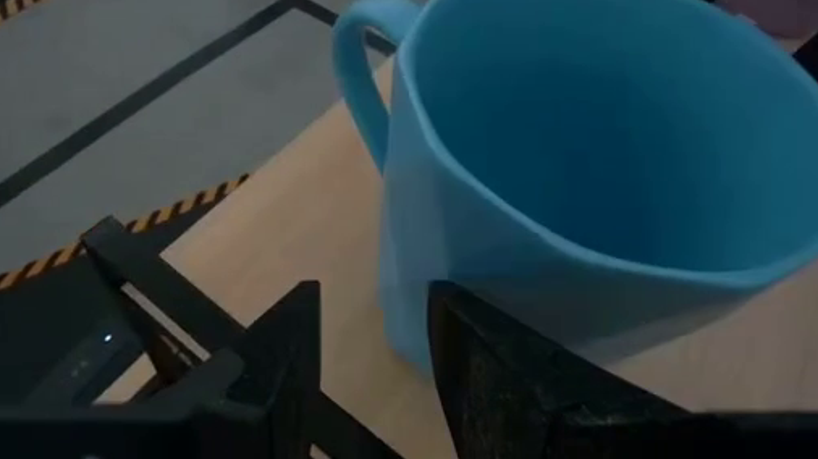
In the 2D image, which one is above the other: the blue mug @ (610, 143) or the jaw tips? The blue mug @ (610, 143)
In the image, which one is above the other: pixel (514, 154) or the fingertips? Pixel (514, 154)
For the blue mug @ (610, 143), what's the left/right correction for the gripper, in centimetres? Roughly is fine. Right 7 cm
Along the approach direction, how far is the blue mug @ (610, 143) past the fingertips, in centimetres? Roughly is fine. 5 cm
